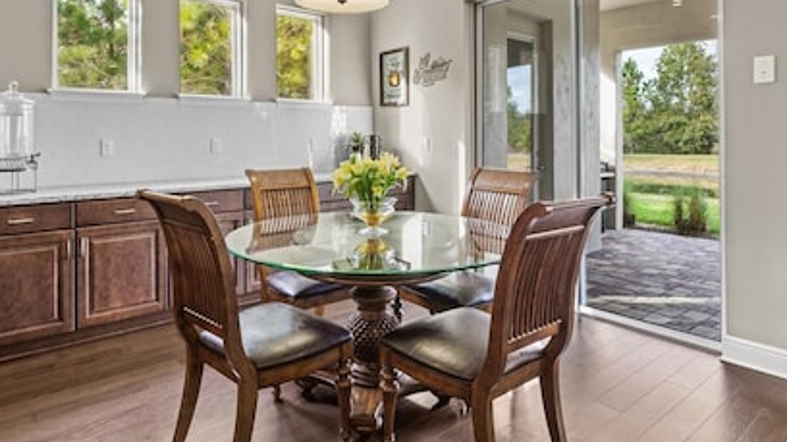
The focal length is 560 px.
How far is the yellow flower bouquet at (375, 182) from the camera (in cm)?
246.5
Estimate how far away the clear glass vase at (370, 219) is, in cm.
254.7
